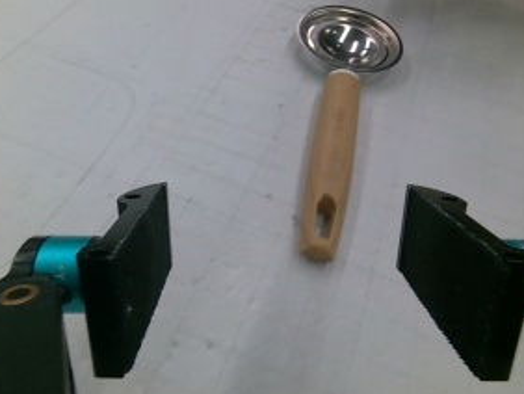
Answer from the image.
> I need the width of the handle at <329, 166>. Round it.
2 cm.
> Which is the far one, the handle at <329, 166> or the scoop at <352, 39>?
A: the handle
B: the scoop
B
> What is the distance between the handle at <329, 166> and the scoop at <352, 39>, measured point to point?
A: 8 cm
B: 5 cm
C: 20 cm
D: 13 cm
D
